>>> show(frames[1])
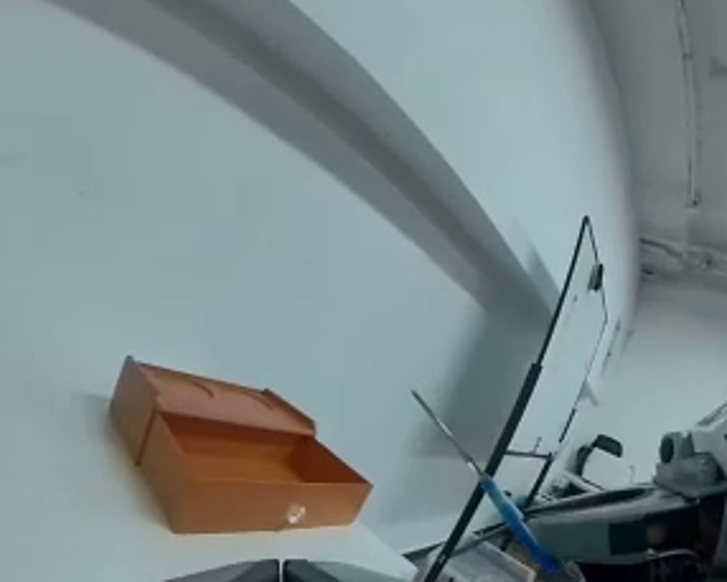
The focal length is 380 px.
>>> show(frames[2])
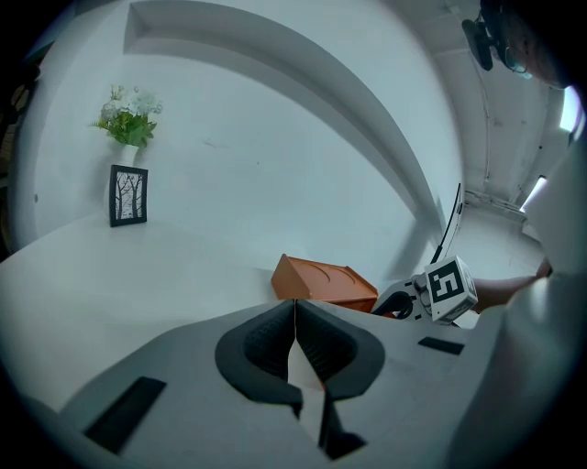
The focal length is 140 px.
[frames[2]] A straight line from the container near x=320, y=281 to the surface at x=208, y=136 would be 0.64m long.
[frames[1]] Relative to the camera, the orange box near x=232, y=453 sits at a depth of 0.50m.
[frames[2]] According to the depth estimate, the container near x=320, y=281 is 0.33m from the camera.
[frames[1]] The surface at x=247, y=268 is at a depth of 0.97m.
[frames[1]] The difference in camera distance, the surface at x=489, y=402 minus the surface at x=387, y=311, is 0.88m.
